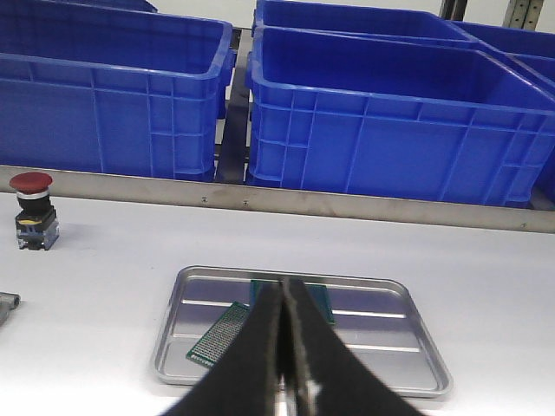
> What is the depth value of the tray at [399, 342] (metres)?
Somewhere near 0.383m.
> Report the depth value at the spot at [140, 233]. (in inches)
It's 20.2in away.
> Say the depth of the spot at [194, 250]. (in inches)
Its depth is about 19.4in.
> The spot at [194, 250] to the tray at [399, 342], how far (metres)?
I'd say 0.241m.
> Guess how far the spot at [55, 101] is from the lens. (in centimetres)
Somewhere near 52.3cm.
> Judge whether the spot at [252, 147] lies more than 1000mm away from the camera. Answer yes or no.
no
